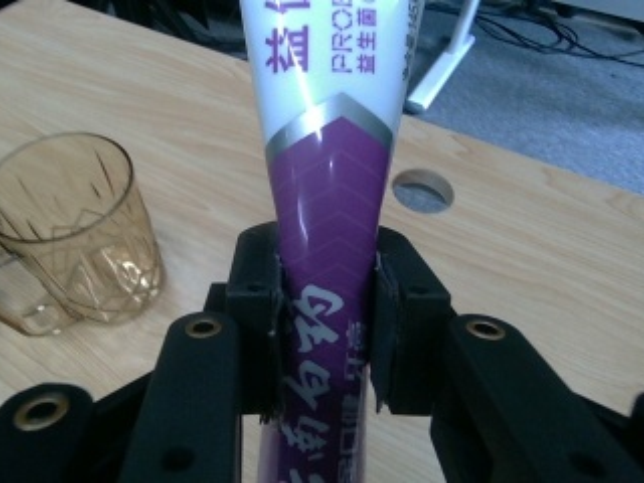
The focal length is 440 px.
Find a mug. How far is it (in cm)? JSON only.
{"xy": [63, 214], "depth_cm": 28.4}
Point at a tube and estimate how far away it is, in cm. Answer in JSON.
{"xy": [331, 47], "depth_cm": 7.6}
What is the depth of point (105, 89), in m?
0.44
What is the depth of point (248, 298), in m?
0.08
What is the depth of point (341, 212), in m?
0.08
